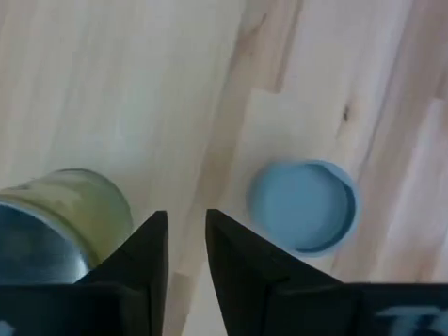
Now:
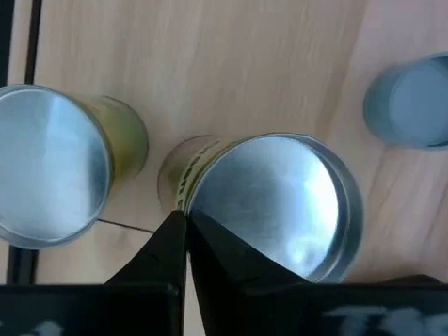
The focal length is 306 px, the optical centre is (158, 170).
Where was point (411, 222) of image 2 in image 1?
hidden
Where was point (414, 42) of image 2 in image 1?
[296, 139]
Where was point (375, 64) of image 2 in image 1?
[261, 157]
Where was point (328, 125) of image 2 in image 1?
hidden
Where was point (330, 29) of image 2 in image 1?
[218, 118]
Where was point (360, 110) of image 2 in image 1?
[247, 202]
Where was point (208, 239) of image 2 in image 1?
on the gripper
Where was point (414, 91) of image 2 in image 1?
[291, 193]
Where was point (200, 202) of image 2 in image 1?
moved
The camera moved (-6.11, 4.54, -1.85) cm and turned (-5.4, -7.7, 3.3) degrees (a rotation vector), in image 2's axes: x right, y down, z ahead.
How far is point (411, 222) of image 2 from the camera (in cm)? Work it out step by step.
Same point in image 1: hidden, so can't triangulate
Depth ≈ 24.8 cm
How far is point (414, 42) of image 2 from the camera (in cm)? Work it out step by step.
Same point in image 1: (296, 139)
Lens distortion: small
With the camera's turn undone = (296, 139) rotated by (5.4, 7.7, -3.3) degrees = (349, 96)
Parallax in x = 349 − 414 = -65 px
Pixels from centre = 349 − 158 = 191 px
Depth = (focal length × move right − pixels from centre × move ahead) / parallax = (306 × (-6.11) − 191 × (-1.85)) / (-65) = (-1869.66 − (-353.35)) / (-65) = -1516.31 / (-65) = 23.3 cm
